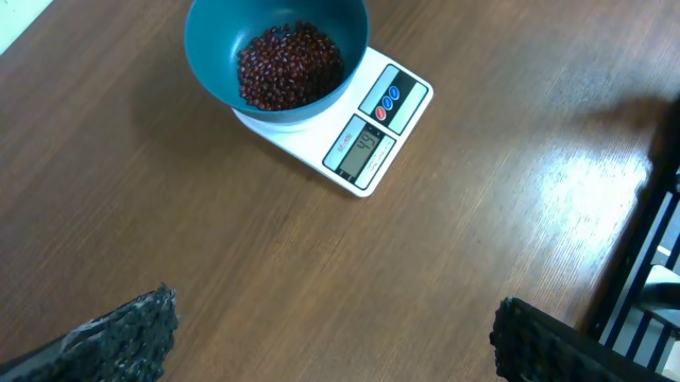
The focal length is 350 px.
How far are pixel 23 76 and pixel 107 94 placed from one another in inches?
4.43

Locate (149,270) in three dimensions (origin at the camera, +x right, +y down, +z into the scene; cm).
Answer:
(-20.7, 8.5, 36.9)

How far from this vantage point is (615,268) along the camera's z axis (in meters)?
0.361

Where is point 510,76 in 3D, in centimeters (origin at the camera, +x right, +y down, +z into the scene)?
(20.2, -13.7, 40.9)

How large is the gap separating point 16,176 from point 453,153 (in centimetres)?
50.4

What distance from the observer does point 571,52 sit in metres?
0.415

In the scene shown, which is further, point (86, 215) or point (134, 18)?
point (134, 18)

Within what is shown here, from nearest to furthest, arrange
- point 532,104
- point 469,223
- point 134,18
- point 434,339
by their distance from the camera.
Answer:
point 434,339 → point 469,223 → point 532,104 → point 134,18

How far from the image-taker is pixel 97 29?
17.20 inches

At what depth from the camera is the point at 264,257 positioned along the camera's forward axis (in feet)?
1.213

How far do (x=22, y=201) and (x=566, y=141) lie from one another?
0.625m

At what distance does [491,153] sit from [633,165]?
160 millimetres

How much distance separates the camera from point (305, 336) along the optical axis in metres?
0.352

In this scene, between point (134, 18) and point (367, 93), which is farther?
point (134, 18)

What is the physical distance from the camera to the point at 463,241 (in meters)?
0.369

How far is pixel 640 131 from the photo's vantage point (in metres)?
0.392

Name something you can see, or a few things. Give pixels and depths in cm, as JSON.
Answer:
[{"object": "bowl", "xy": [213, 53], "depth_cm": 34.4}]

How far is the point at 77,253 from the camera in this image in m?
0.375
